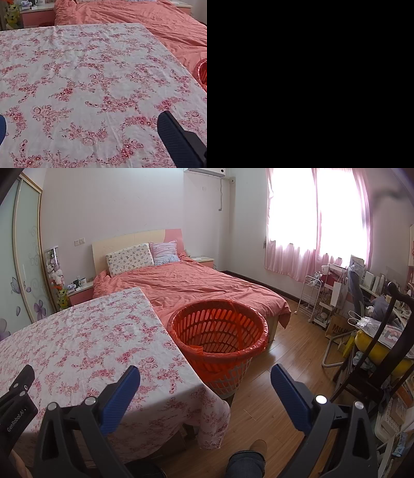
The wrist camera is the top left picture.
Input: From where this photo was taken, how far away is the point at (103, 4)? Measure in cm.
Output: About 195.4 cm.
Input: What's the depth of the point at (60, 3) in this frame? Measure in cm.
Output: The camera is 189.8 cm from the point at (60, 3).
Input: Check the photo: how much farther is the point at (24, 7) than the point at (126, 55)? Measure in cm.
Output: About 142.7 cm further away.
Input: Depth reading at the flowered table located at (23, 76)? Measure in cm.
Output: Estimated at 37.8 cm.
